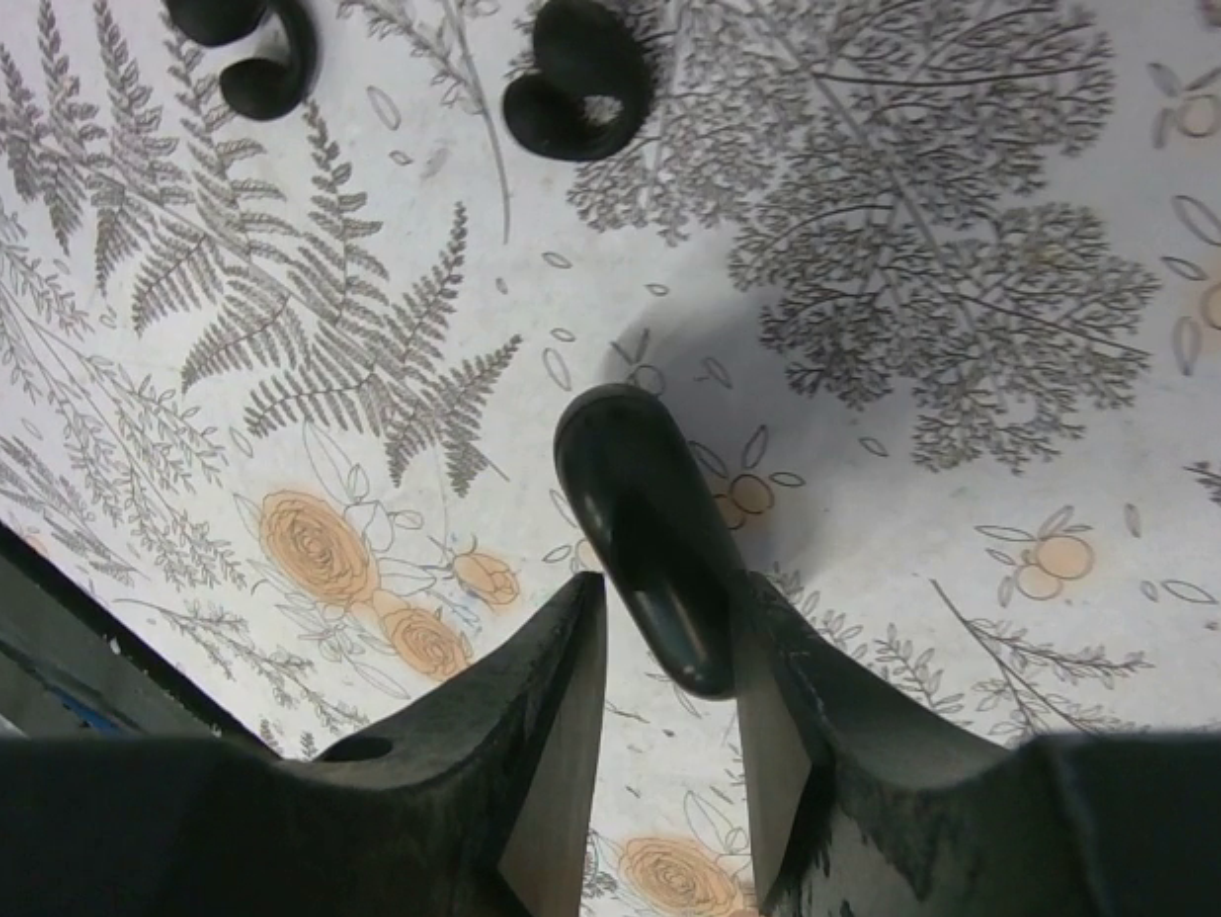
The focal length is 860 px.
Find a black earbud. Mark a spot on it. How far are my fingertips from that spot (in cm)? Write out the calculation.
Where the fingertips would meet: pixel (667, 589), depth ≈ 14.9 cm
Black earbud: pixel (591, 58), depth ≈ 13.5 cm
Ahead = object depth - fingertip depth = 13.5 - 14.9 = -1.4 cm
Right of the fingertips ≈ -1.2 cm
Down from the fingertips ≈ -8.6 cm
Straight-line distance = √(ahead² + right² + down²) = √((-1.4)² + (-1.2)² + (-8.6)²) = 8.8 cm
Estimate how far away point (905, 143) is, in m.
0.13
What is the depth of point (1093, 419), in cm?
14.5
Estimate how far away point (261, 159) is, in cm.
18.0
